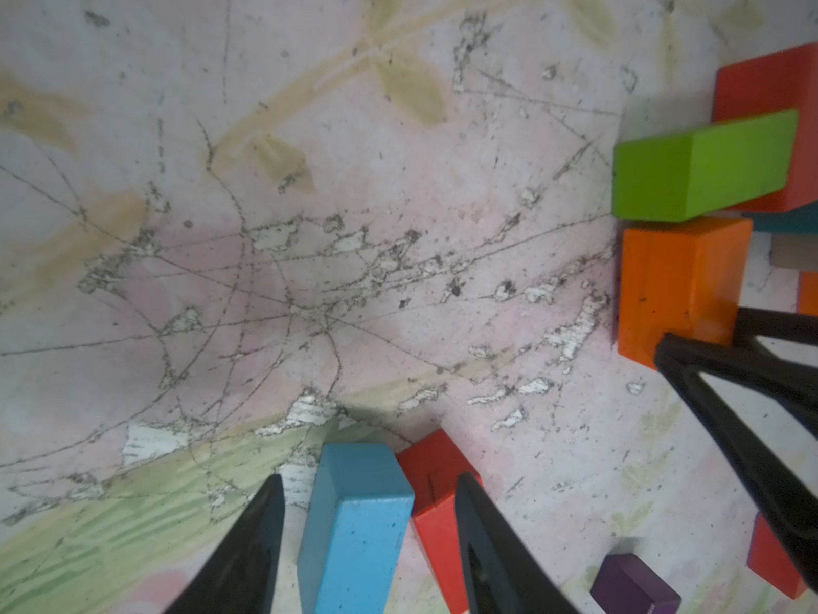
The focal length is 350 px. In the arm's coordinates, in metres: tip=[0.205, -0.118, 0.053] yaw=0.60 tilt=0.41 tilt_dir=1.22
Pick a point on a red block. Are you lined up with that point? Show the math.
Red block: at (433, 478)
Where the gripper would land: (334, 412)
Error right in the picture ≈ 0.034 m
Error up in the picture ≈ -0.022 m
Picture right, in the arm's axes = (cos(yaw), sin(yaw)) = (cos(0.60), sin(0.60)) = (0.825, 0.565)
Picture up, in the arm's axes = (-sin(yaw), cos(yaw)) = (-0.565, 0.825)
Move = error right · picture right + error up · picture up = 0.034 · (0.825, 0.565) + (-0.022) · (-0.565, 0.825) = (0.040, 0.001) m
Goal = tip + move = (0.205, -0.118) + (0.040, 0.001) = (0.245, -0.117) m
Distance to move = √(0.040² + 0.001²) = 0.040 m
Lined up (within 0.02 m)? 0.040 ≥ 0.02, so no
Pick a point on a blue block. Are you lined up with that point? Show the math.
Blue block: at (357, 520)
Where the gripper would land: (334, 412)
Error right in the picture ≈ 0.000 m
Error up in the picture ≈ -0.022 m
Picture right, in the arm's axes = (cos(yaw), sin(yaw)) = (cos(0.60), sin(0.60)) = (0.825, 0.565)
Picture up, in the arm's axes = (-sin(yaw), cos(yaw)) = (-0.565, 0.825)
Move = error right · picture right + error up · picture up = 0.000 · (0.825, 0.565) + (-0.022) · (-0.565, 0.825) = (0.012, -0.018) m
Goal = tip + move = (0.205, -0.118) + (0.012, -0.018) = (0.217, -0.136) m
Distance to move = √(0.012² + (-0.018)²) = 0.022 m
Lined up (within 0.02 m)? 0.022 ≥ 0.02, so no
